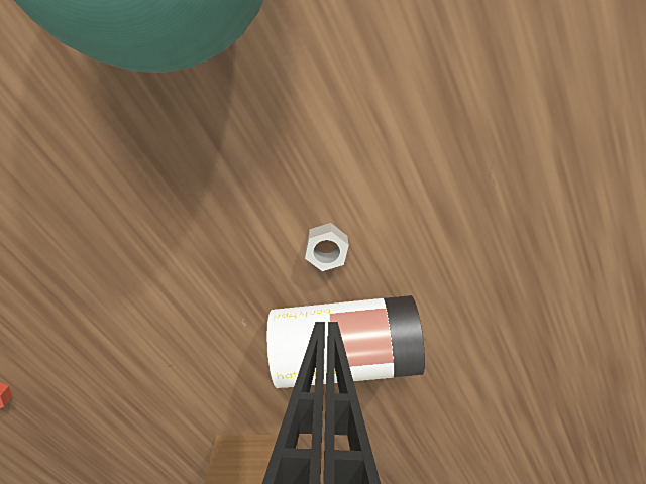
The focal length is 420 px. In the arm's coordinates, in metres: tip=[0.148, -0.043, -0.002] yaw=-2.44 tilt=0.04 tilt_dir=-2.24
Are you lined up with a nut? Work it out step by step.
Nut: pixel (326, 257)
Spot straight below the gripper: (323, 248)
Gap right in the image ≈ 0.001 m
Gap up in the image ≈ -0.002 m
Image right, in the arm's axes = (cos(yaw), sin(yaw)) = (cos(-2.44), sin(-2.44)) = (-0.764, -0.645)
Image up, in the arm's axes = (-sin(yaw), cos(yaw)) = (0.645, -0.764)
Move = gap right × image right + gap up × image up = 0.001 × (-0.764, -0.645) + (-0.002) × (0.645, -0.764) = (-0.002, 0.001) m
Goal = tip + move = (0.148, -0.043) + (-0.002, 0.001) = (0.146, -0.042) m
Distance to move = √((-0.002)² + 0.001²) = 0.002 m
Lined up (within 0.02 m)? 0.002 < 0.02, so yes
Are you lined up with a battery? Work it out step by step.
Battery: pixel (365, 334)
Spot straight below the gripper: (323, 248)
Gap right in the image ≈ 0.016 m
Gap up in the image ≈ -0.023 m
Image right, in the arm's axes = (cos(yaw), sin(yaw)) = (cos(-2.44), sin(-2.44)) = (-0.764, -0.645)
Image up, in the arm's axes = (-sin(yaw), cos(yaw)) = (0.645, -0.764)
Move = gap right × image right + gap up × image up = 0.016 × (-0.764, -0.645) + (-0.023) × (0.645, -0.764) = (-0.027, 0.007) m
Goal = tip + move = (0.148, -0.043) + (-0.027, 0.007) = (0.121, -0.036) m
Distance to move = √((-0.027)² + 0.007²) = 0.028 m
Lined up (within 0.02 m)? 0.028 ≥ 0.02, so no
